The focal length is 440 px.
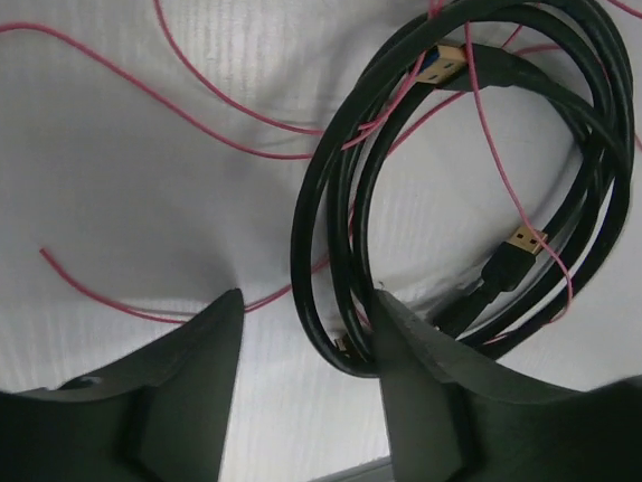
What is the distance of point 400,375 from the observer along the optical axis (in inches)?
3.98

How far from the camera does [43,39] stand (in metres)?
0.099

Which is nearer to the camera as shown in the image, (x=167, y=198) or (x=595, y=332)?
(x=167, y=198)

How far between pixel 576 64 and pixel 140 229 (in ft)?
0.509

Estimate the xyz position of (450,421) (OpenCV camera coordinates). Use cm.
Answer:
(1.9, 2.7, 6.5)

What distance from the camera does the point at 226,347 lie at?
11.8cm

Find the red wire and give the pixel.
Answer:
(119,305)

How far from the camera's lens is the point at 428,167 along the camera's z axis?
0.531 feet

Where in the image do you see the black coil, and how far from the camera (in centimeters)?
(310, 221), 13.0 centimeters

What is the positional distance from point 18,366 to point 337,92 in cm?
12.8

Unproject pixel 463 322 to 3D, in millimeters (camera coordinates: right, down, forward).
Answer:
(62, 35, 190)

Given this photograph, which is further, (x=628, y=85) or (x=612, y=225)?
(x=612, y=225)

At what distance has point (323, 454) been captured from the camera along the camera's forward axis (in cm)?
21.2

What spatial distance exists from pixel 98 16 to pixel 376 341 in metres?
0.116

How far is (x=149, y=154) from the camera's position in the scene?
4.70 inches

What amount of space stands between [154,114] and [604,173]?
178 mm

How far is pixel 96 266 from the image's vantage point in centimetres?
12.6

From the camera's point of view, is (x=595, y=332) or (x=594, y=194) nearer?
(x=594, y=194)

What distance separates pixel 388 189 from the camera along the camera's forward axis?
0.520 feet
